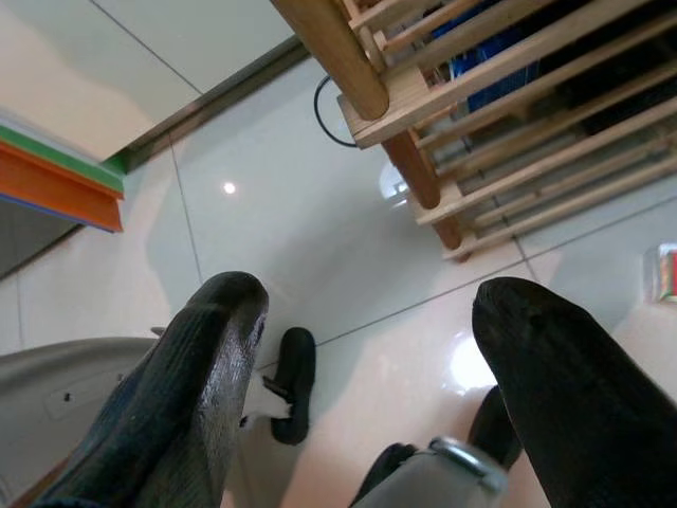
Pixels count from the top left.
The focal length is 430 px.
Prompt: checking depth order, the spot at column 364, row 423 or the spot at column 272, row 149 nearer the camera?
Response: spot at column 364, row 423

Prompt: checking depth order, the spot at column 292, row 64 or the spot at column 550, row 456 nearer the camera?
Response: spot at column 550, row 456

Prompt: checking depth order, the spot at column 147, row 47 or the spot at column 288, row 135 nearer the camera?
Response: spot at column 147, row 47

